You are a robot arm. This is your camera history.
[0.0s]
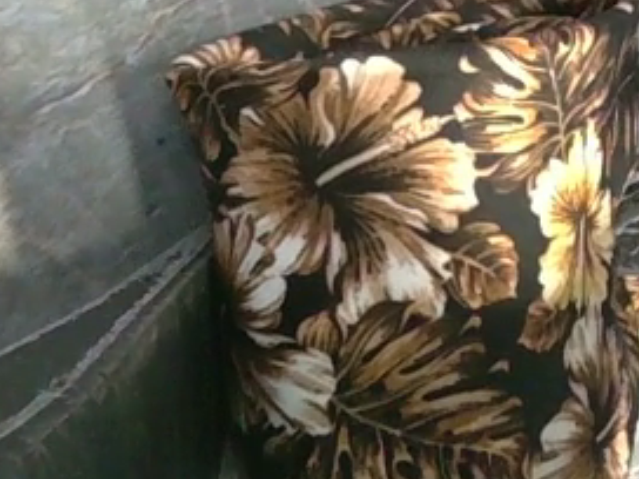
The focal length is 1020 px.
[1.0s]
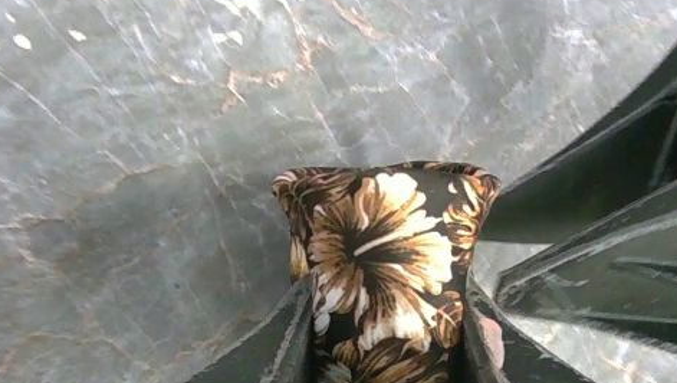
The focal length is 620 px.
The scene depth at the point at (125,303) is 17 cm.
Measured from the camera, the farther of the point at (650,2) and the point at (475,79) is the point at (650,2).
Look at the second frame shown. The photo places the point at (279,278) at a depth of 20 cm.
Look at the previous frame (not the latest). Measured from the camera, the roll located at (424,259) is 12 cm away.
